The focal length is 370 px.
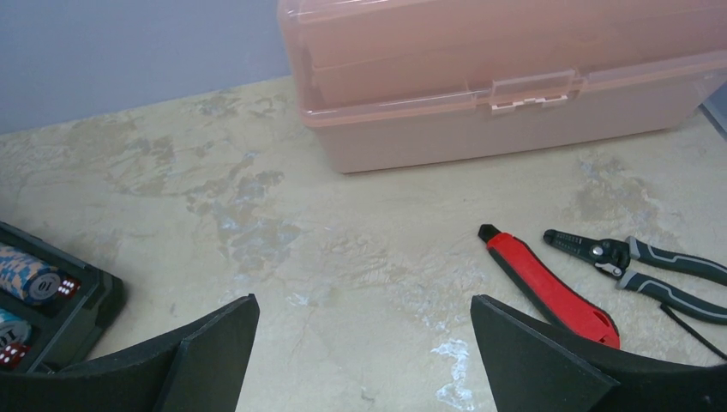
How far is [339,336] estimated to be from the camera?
0.360 meters

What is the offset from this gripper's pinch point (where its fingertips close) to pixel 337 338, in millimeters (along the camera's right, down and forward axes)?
(-29, 88, 214)

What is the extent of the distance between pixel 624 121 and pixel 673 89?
0.048 meters

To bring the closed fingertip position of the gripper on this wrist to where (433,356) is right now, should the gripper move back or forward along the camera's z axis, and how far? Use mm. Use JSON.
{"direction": "forward", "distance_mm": 194}

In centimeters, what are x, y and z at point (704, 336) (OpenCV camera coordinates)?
(29.0, 10.9, 31.9)

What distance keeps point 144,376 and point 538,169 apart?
0.430 metres

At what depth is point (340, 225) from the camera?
420 mm

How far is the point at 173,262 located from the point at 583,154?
0.487 meters

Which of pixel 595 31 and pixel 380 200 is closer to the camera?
pixel 595 31

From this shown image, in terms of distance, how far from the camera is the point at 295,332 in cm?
36.8

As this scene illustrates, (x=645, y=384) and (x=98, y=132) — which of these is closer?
(x=645, y=384)

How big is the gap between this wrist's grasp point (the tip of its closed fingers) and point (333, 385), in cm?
23.2

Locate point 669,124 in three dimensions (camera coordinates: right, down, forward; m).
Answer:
(0.331, -0.096, 0.407)

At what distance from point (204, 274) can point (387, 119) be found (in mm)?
262

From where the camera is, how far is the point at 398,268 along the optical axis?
1.269 feet

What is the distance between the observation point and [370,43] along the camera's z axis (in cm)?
30.9

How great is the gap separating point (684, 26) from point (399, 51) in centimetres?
23.9

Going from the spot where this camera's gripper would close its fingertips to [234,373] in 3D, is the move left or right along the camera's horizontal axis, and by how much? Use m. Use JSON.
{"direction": "left", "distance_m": 0.041}

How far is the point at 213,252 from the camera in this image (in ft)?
1.392

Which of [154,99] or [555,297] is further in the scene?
[154,99]

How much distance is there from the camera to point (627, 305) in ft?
1.115

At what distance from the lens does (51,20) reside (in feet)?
1.486

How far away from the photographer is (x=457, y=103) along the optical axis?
0.337 m

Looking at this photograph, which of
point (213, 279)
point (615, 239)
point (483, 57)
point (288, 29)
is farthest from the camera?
point (213, 279)

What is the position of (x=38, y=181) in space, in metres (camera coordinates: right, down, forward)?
(-0.468, -0.041, 0.518)

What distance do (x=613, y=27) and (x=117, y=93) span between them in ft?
2.055

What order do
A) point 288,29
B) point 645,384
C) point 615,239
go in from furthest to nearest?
point 615,239
point 288,29
point 645,384
